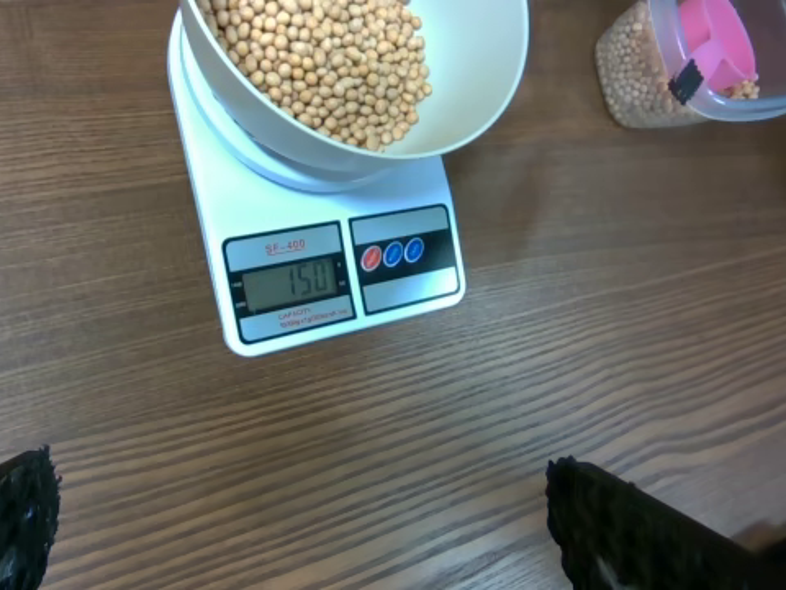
the scale at column 339, row 271 approach-axis distance ahead of gripper (inches) = 7.9
jaw tips to the white bowl at column 487, row 74 forward along the gripper's axis (inches) = 8.4
wrist-cam fingertip alignment to the white bowl at column 487, row 74 (inches; count right and down as positive) = 3.4, -2.2
the scale at column 339, row 271 lateral position vs fingertips (inches; count right as positive) = 0.5
